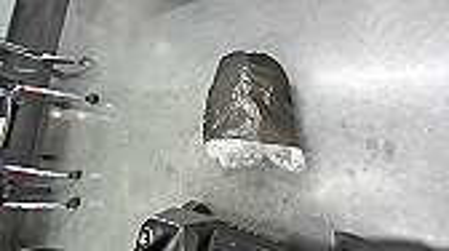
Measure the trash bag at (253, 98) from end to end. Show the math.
Real size ~ 32.1 cm
Endpoints: (253, 54), (253, 164)
Size in the image = 164 - 54 = 110 px
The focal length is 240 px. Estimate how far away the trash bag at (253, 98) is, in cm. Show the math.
Distance from the camera = focal length * real size / size in the image = 240 * 32.1 / 110 = 70.0 cm
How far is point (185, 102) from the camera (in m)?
1.118
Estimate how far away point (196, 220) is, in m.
0.689
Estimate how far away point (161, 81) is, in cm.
125.7
